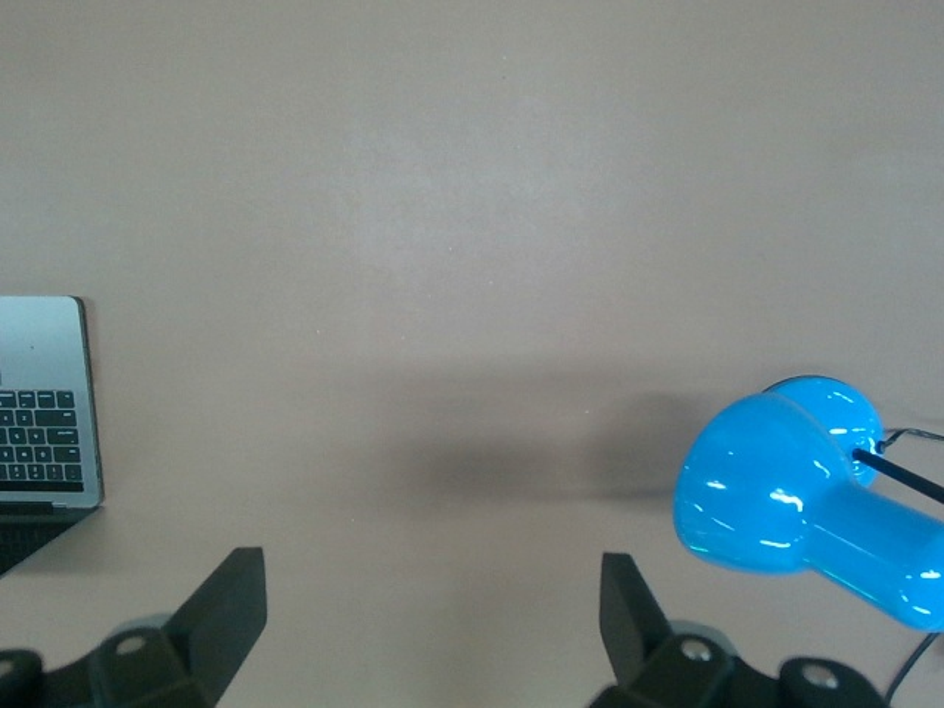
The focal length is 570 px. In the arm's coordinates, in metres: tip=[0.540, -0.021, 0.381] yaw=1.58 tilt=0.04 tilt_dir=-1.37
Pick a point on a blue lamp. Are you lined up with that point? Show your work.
Blue lamp: pixel (775, 497)
Where the gripper would land: (475, 369)
Offset right in the image: about 0.175 m
Offset up in the image: about -0.041 m
Image right, in the arm's axes = (cos(yaw), sin(yaw)) = (cos(1.58), sin(1.58)) = (-0.009, 1.000)
Image up, in the arm's axes = (-sin(yaw), cos(yaw)) = (-1.000, -0.009)
Move = offset right * image right + offset up * image up = 0.175 * (-0.009, 1.000) + (-0.041) * (-1.000, -0.009) = (0.039, 0.175) m
New position = tip + move = (0.540, -0.021) + (0.039, 0.175) = (0.579, 0.154) m
Distance to move = sqrt(0.039^2 + 0.175^2) = 0.179 m
Lined up (within 0.02 m)? 0.179 >= 0.02, so no
